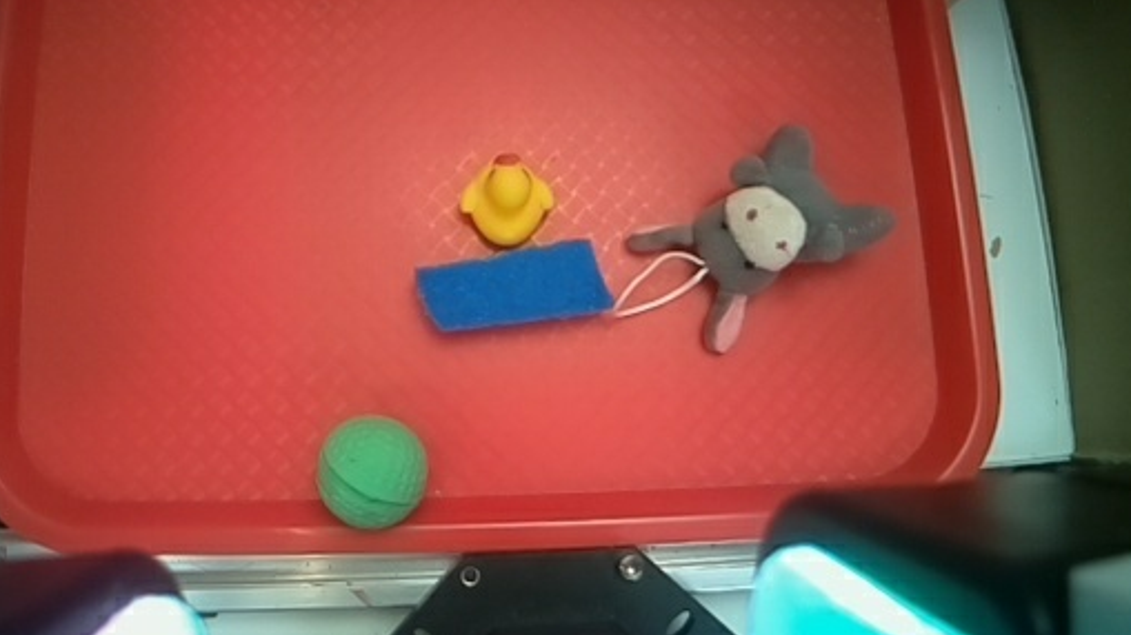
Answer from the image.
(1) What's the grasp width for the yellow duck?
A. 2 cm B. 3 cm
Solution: B.
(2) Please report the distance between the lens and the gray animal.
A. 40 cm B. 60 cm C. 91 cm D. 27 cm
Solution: D.
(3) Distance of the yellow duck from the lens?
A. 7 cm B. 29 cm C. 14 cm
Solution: B.
